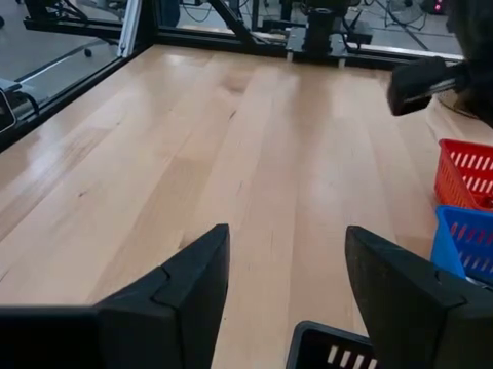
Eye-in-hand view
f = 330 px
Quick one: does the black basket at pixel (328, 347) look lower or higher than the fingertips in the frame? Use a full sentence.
The black basket at pixel (328, 347) is lower in the frame.
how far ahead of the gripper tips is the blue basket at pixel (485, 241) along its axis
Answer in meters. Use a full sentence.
Along where the gripper points, the separation between its tips and the blue basket at pixel (485, 241) is 0.129 meters.
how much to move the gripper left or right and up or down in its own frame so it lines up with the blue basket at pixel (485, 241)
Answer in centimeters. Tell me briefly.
Go 16.6 centimeters right and 7.7 centimeters down.
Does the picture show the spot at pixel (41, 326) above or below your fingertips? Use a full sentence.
The spot at pixel (41, 326) appears below the fingertips in the picture.
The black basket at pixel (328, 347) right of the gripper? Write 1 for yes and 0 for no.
1
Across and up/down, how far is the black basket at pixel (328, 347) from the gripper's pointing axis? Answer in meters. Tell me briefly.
Go 0.025 meters right and 0.084 meters down.
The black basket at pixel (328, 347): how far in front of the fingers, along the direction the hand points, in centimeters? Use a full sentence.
The axial distance from the jaws to the black basket at pixel (328, 347) is 3.4 centimeters.
